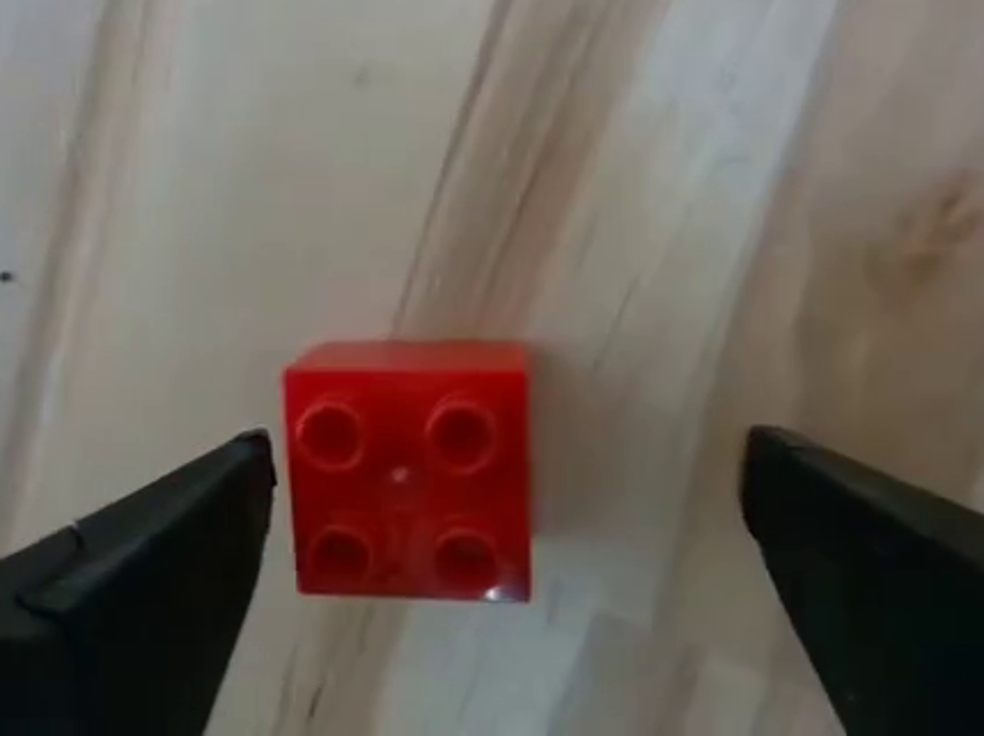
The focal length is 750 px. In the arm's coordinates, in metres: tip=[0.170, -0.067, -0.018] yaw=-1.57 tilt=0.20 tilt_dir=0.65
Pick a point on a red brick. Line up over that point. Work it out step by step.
Red brick: at (404, 500)
Spot straight below the gripper: (517, 460)
Error right in the image: about -0.011 m
Error up in the image: about 0.005 m (as if seen from straight overhead; perspective puts the point's pixel below the landing spot)
Image right, in the arm's axes = (cos(yaw), sin(yaw)) = (cos(-1.57), sin(-1.57)) = (0.001, -1.000)
Image up, in the arm's axes = (-sin(yaw), cos(yaw)) = (1.000, 0.001)
Move = error right * image right + error up * image up = -0.011 * (0.001, -1.000) + 0.005 * (1.000, 0.001) = (0.005, 0.011) m
Goal = tip + move = (0.170, -0.067) + (0.005, 0.011) = (0.175, -0.056) m
Distance to move = sqrt(0.005^2 + 0.011^2) = 0.012 m
Lined up to begin with (within 0.02 m)? 0.012 < 0.02, so yes
